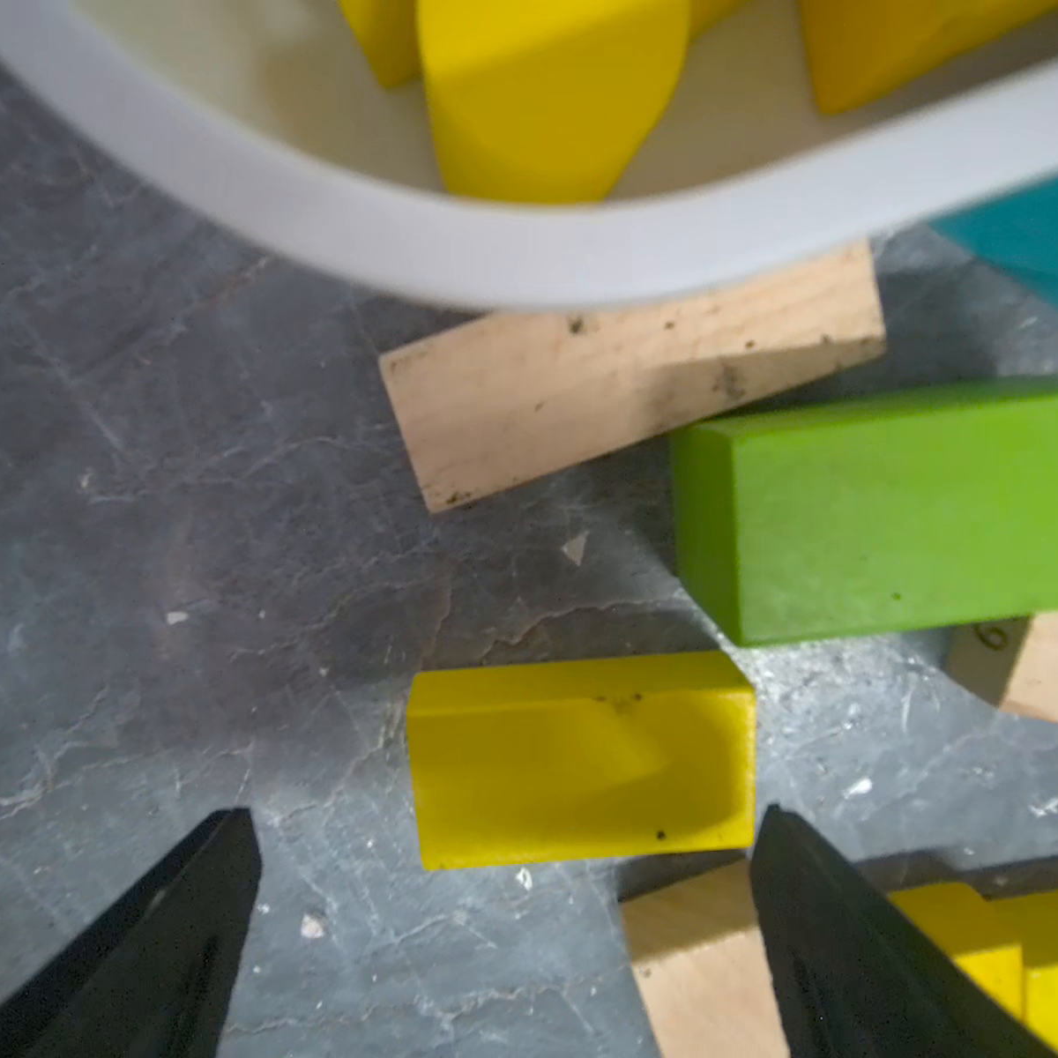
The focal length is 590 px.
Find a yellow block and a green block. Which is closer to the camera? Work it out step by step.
Yellow block: pixel (570, 758), depth ≈ 9.9 cm
Green block: pixel (976, 501), depth ≈ 7.9 cm
Depths: 7.9 < 9.9
Closer to the camera: green block
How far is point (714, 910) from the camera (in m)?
0.11
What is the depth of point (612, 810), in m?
0.10
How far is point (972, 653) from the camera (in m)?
0.11
